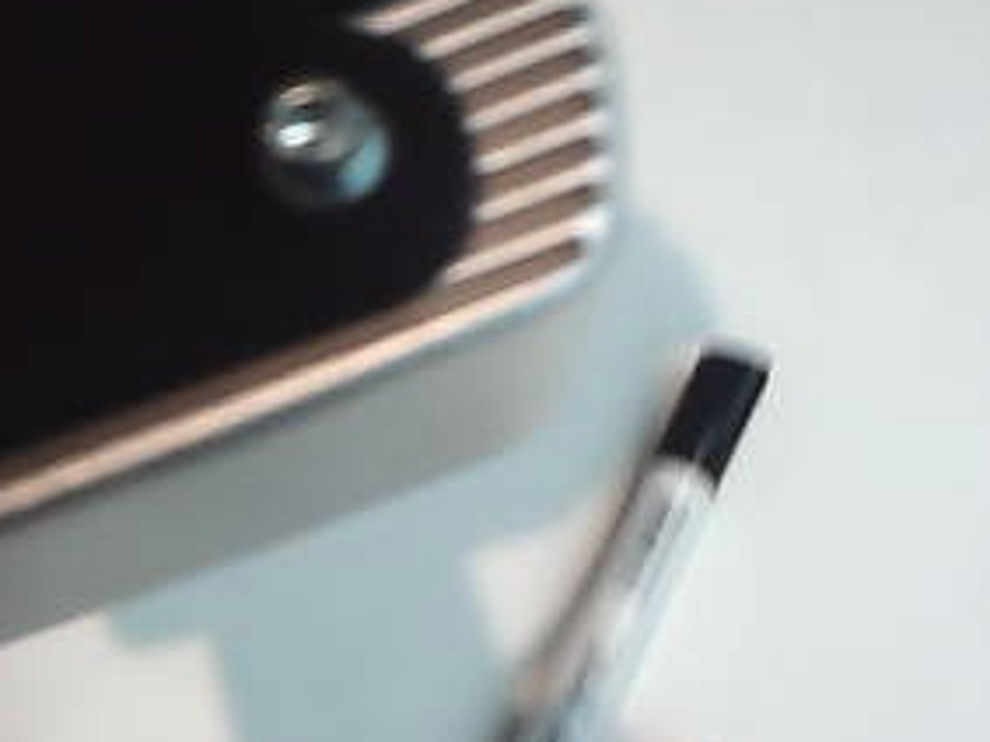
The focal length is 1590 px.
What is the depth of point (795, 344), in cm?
35.5
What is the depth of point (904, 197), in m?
0.37
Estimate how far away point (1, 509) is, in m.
0.09
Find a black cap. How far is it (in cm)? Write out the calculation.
Position in the image: (722, 393)
Endpoints: (690, 459), (739, 354)
Span in pixels = sqrt((739 - 690)**2 + (459 - 354)**2) = 116 px
Real span ~ 2.6 cm
Depth = focal length * real span / span in pixels = 1590 * 2.6 / 116 = 35.6 cm
